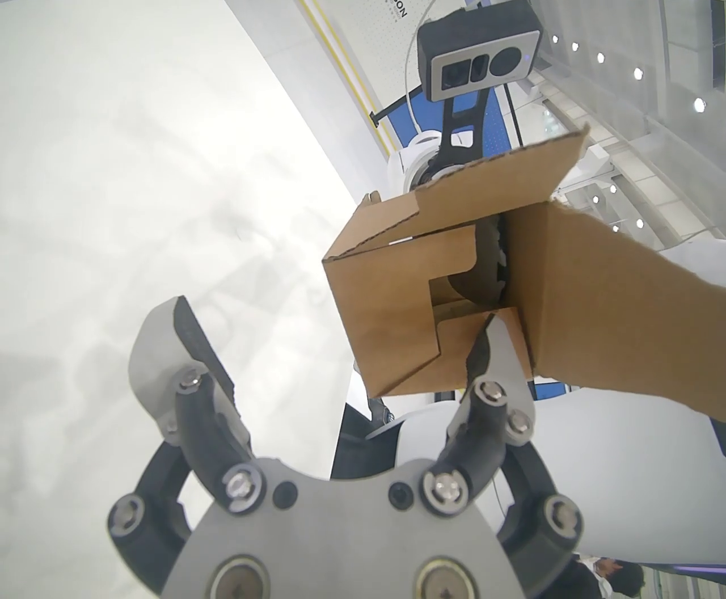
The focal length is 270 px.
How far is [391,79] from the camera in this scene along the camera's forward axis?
235.3 centimetres

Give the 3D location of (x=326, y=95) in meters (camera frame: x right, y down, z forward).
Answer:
(-0.155, -1.612, 2.034)

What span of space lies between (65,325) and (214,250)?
16.1 cm

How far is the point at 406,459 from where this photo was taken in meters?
0.504

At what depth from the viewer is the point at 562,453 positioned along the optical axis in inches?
13.25

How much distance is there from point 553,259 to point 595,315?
0.022 m

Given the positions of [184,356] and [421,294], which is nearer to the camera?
[184,356]

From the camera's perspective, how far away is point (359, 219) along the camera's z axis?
11.9 cm

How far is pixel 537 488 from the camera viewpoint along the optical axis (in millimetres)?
67

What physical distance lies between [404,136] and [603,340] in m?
3.219

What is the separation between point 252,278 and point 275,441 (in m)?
0.212

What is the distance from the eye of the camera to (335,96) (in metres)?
2.148

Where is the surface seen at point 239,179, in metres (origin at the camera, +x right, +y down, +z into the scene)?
(-0.151, -0.175, 0.375)

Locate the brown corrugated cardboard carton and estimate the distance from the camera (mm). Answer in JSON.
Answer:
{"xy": [386, 305], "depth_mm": 112}

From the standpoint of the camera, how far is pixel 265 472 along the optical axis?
0.204 ft

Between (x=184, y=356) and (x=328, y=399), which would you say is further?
(x=328, y=399)

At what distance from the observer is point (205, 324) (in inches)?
11.63

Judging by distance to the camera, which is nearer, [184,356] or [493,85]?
[184,356]
